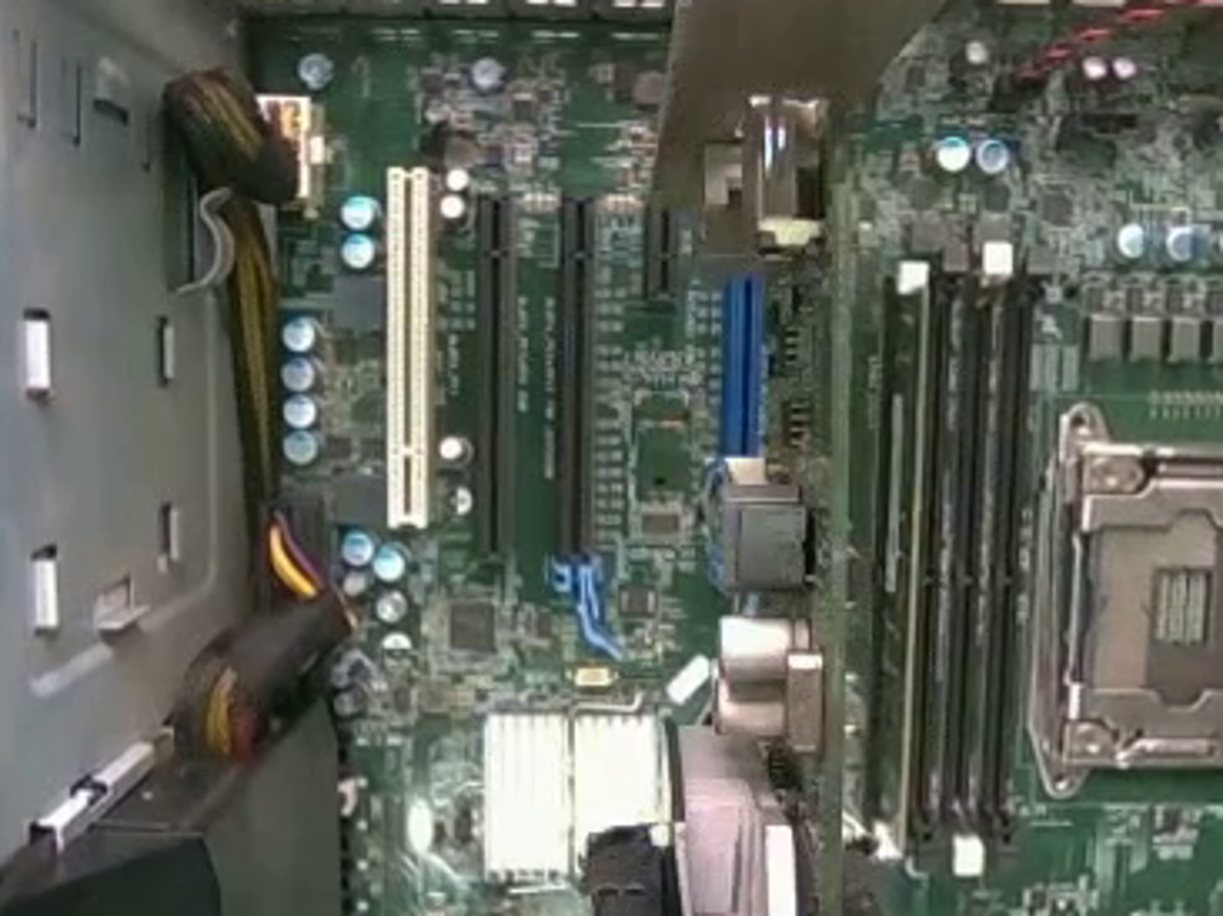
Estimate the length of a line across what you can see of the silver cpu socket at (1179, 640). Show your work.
Real span ≈ 8.4 cm
Opposite edges: (1175, 770), (1185, 446)
Span in the image = √((1185 - 1175)² + (770 - 446)²) = 324 px
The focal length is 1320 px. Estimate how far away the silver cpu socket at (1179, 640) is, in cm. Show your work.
Depth = focal length · real span / span in the image = 1320 · 8.4 / 324 = 34.2 cm
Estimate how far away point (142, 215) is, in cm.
25.5
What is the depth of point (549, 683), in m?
0.34
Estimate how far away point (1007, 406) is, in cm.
33.0
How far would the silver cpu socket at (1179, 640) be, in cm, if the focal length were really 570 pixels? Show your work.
Depth = focal length · real span / span in the image = 570 · 8.4 / 324 = 14.8 cm
